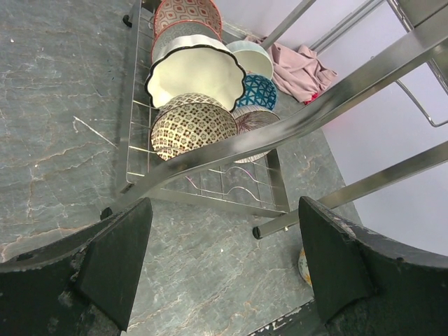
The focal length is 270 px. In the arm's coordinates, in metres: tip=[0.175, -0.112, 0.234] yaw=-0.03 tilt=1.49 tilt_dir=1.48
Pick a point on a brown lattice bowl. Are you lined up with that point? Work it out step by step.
Brown lattice bowl: pixel (193, 122)
Going straight down, the gripper lands at: (92, 276)
Offset right in the picture: about 0.050 m
Offset up in the picture: about 0.183 m
Picture right, in the arm's axes = (cos(yaw), sin(yaw)) = (cos(-0.03), sin(-0.03)) = (1.000, -0.030)
Picture up, in the arm's axes = (-sin(yaw), cos(yaw)) = (0.030, 1.000)
Move = offset right * picture right + offset up * picture up = 0.050 * (1.000, -0.030) + 0.183 * (0.030, 1.000) = (0.055, 0.181) m
Goal = tip + move = (0.175, -0.112) + (0.055, 0.181) = (0.230, 0.069) m
Length of the move = sqrt(0.055^2 + 0.181^2) = 0.189 m
Lined up (within 0.02 m)? 0.189 >= 0.02, so no
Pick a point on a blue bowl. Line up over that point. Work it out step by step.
Blue bowl: pixel (260, 94)
Going straight down, the gripper lands at: (92, 276)
Offset right in the picture: about 0.162 m
Offset up in the picture: about 0.298 m
Picture right, in the arm's axes = (cos(yaw), sin(yaw)) = (cos(-0.03), sin(-0.03)) = (1.000, -0.030)
Picture up, in the arm's axes = (-sin(yaw), cos(yaw)) = (0.030, 1.000)
Move = offset right * picture right + offset up * picture up = 0.162 * (1.000, -0.030) + 0.298 * (0.030, 1.000) = (0.171, 0.293) m
Goal = tip + move = (0.175, -0.112) + (0.171, 0.293) = (0.346, 0.181) m
Length of the move = sqrt(0.171^2 + 0.293^2) = 0.339 m
Lined up already (within 0.02 m)? 0.339 >= 0.02, so no
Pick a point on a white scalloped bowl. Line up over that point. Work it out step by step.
White scalloped bowl: pixel (197, 64)
Going straight down, the gripper lands at: (92, 276)
Offset right in the picture: about 0.032 m
Offset up in the picture: about 0.261 m
Picture right, in the arm's axes = (cos(yaw), sin(yaw)) = (cos(-0.03), sin(-0.03)) = (1.000, -0.030)
Picture up, in the arm's axes = (-sin(yaw), cos(yaw)) = (0.030, 1.000)
Move = offset right * picture right + offset up * picture up = 0.032 * (1.000, -0.030) + 0.261 * (0.030, 1.000) = (0.040, 0.260) m
Goal = tip + move = (0.175, -0.112) + (0.040, 0.260) = (0.215, 0.148) m
Length of the move = sqrt(0.040^2 + 0.260^2) = 0.263 m
Lined up already (within 0.02 m)? 0.263 >= 0.02, so no
